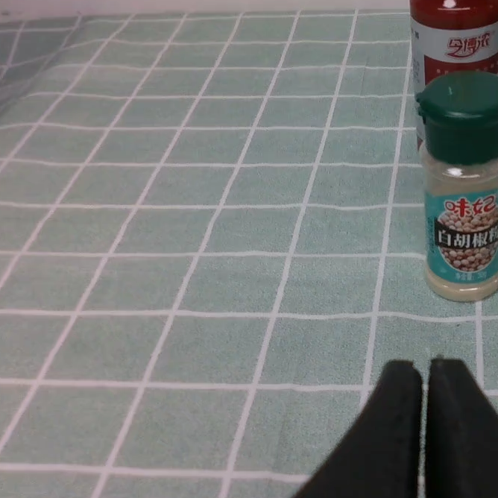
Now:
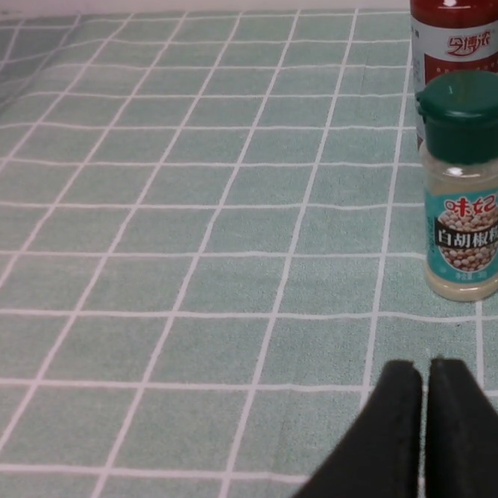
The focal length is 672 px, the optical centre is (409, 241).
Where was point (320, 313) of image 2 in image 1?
[321, 313]
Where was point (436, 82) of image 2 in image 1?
[436, 83]
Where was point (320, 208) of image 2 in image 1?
[320, 208]
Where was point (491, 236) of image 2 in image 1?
[491, 237]
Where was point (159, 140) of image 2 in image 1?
[160, 141]
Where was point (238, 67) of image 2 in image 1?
[239, 68]
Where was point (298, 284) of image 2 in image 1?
[298, 284]
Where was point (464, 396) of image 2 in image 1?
on the gripper
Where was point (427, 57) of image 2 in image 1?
[427, 59]
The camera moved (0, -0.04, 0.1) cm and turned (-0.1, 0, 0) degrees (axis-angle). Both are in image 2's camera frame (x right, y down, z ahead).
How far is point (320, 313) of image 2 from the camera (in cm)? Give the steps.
Match in image 1: (321, 313)
Lens distortion: small
With the camera's turn undone = (321, 313) rotated by (0.1, 0, 0) degrees = (321, 312)
Disparity in x = 321 - 320 = 1 px, too small to triangulate
Depth ≈ 31.2 cm
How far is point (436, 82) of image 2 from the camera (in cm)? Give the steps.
Match in image 1: (436, 83)
Lens distortion: small
With the camera's turn undone = (436, 83) rotated by (0.1, 0, 0) degrees = (436, 82)
Disparity in x = 436 - 436 = 0 px, too small to triangulate
Depth ≈ 26.3 cm
